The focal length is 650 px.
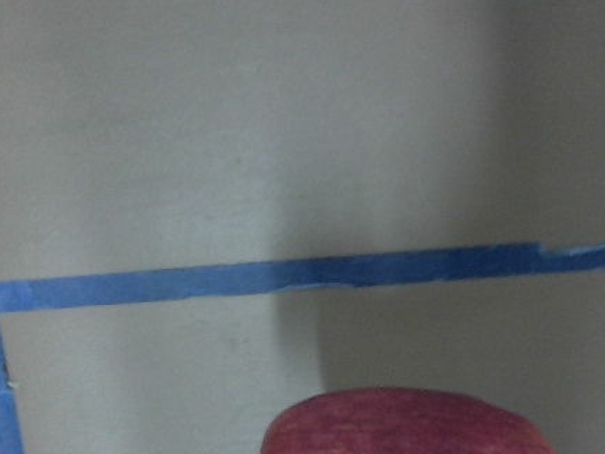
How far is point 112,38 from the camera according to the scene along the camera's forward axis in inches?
7.64

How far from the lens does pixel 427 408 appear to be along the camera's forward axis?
0.147 m

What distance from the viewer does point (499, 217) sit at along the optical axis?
0.189m

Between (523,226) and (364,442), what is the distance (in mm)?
86

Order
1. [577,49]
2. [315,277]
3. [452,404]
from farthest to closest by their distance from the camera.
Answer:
[315,277]
[577,49]
[452,404]

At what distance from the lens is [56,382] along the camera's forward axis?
0.711 feet

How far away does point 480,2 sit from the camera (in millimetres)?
179

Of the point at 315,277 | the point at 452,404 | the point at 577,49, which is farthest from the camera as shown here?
the point at 315,277

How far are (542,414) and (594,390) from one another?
0.018 m

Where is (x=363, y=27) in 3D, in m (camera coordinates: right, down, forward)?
(0.017, -0.056, 0.185)

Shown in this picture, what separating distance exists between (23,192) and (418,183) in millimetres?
121

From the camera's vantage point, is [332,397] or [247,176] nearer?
[332,397]

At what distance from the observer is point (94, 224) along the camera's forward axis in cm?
20.5

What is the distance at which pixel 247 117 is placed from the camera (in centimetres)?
19.3

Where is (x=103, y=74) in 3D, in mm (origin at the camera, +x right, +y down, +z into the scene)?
(-57, -44, 196)

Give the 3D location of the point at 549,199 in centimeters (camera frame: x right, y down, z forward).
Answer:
(7.3, -0.8, 18.6)

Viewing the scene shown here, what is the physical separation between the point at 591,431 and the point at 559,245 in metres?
0.063

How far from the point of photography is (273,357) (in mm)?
206

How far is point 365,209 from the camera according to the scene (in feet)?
0.636

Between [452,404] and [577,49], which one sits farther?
[577,49]

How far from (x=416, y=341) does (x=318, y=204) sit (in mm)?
53

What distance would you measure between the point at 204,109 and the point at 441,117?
6.9 centimetres

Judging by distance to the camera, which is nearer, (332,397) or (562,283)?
(332,397)
